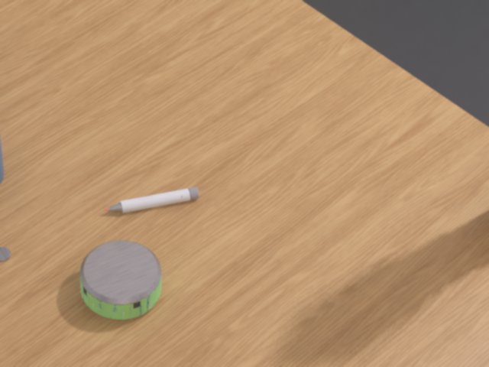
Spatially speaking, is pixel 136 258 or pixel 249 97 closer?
pixel 136 258

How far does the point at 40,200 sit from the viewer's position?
1536 mm

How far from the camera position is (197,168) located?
5.192 feet

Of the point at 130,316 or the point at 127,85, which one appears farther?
the point at 127,85

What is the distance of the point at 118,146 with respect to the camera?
1.60 metres

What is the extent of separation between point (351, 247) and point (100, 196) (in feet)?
0.94

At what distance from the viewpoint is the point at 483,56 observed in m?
2.87

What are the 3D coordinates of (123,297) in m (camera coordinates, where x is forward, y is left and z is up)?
(1.409, 0.124, -0.117)

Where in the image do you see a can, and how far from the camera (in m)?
(121, 280), 1.424 m

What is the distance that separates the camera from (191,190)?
154.2 cm

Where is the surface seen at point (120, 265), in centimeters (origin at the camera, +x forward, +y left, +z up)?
(143.7, 12.9, -8.6)

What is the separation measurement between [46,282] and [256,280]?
8.80 inches

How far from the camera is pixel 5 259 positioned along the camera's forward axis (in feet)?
4.84

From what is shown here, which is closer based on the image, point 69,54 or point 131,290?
point 131,290

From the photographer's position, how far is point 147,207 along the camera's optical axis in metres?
1.53

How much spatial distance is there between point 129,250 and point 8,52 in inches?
14.76

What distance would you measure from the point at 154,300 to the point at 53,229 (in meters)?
0.15

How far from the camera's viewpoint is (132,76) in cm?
167.7
